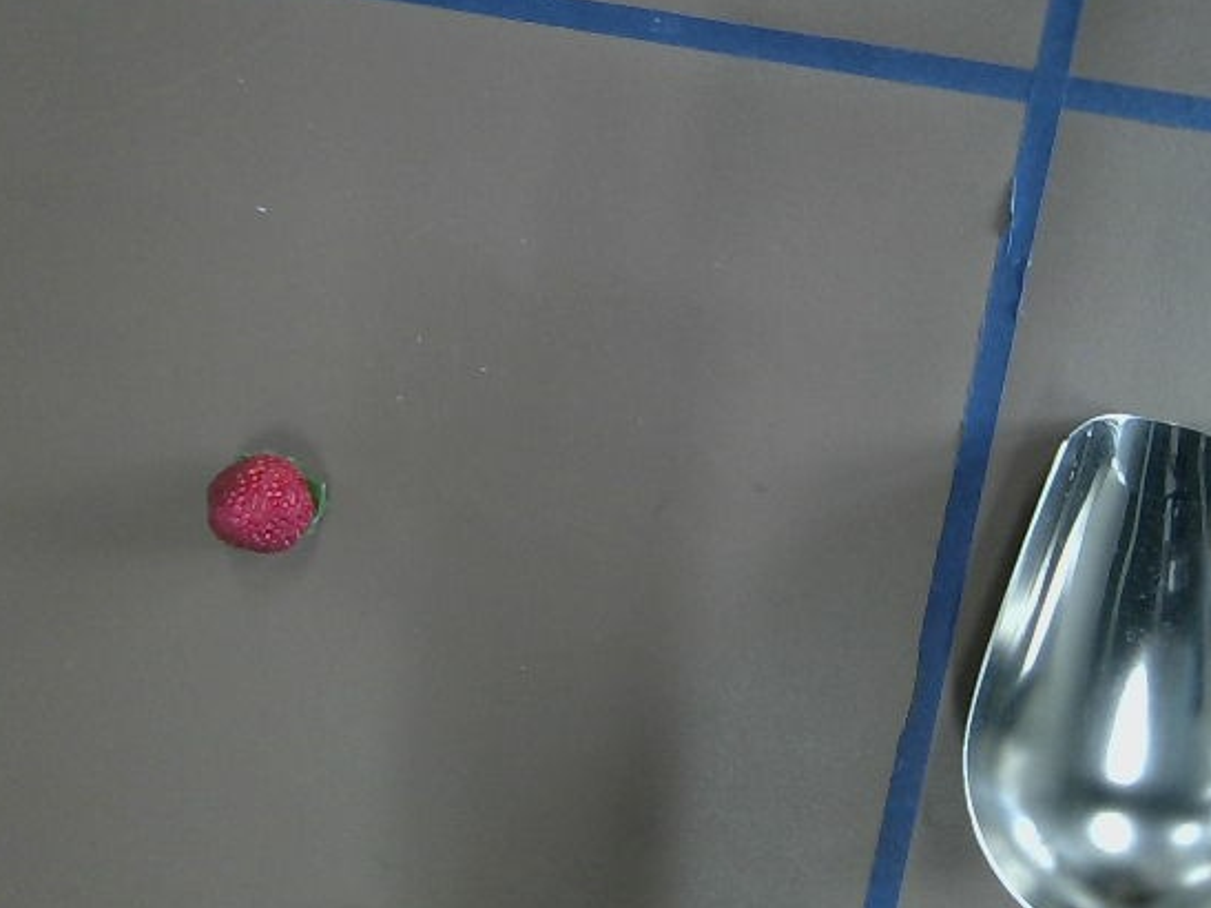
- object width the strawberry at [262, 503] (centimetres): 3.3
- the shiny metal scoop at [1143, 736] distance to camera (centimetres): 29.5
